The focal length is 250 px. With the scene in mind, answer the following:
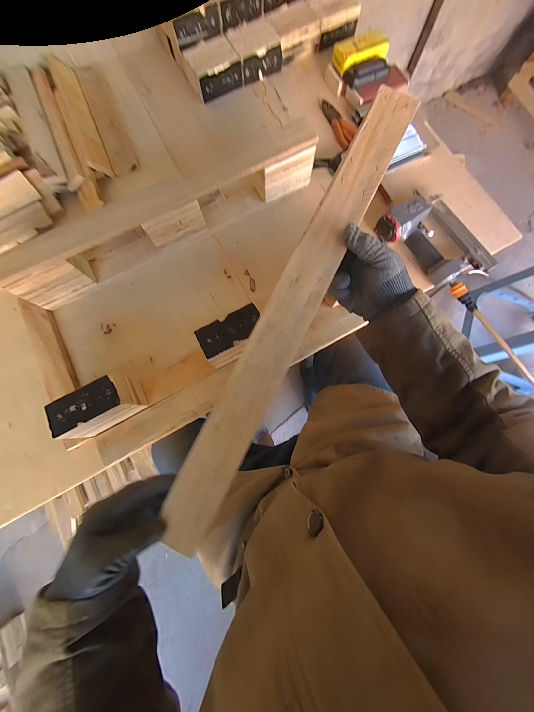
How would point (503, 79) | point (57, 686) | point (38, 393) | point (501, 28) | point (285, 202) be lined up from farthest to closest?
1. point (503, 79)
2. point (501, 28)
3. point (285, 202)
4. point (38, 393)
5. point (57, 686)

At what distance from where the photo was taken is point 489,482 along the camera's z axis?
7.49 inches

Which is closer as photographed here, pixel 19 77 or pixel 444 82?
pixel 19 77

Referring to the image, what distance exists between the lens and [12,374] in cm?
50.9

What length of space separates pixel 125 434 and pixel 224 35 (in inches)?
38.29

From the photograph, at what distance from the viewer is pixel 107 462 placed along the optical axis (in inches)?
18.42

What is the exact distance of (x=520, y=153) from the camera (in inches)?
48.16

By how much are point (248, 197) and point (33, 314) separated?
0.539 meters

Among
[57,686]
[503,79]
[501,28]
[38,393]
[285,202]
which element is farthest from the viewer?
[503,79]

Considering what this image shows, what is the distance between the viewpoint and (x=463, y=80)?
4.249 ft

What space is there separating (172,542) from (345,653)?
8.50 inches

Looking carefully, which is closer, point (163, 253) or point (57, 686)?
point (57, 686)

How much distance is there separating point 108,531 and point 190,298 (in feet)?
1.404

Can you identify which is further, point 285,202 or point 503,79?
point 503,79

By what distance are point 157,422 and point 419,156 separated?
86.2 cm

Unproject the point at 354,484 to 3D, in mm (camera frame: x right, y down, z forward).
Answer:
(97, 142, 277)

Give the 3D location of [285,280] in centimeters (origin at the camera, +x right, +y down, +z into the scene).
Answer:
(2.3, -9.7, 32.0)

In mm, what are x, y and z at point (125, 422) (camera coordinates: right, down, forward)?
(-271, 127, 477)

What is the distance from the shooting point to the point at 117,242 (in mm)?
563

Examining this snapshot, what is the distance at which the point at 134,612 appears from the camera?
11.45 inches

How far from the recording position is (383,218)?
0.533 m

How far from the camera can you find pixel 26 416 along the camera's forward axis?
1.615 feet

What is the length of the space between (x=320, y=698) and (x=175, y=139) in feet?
3.074
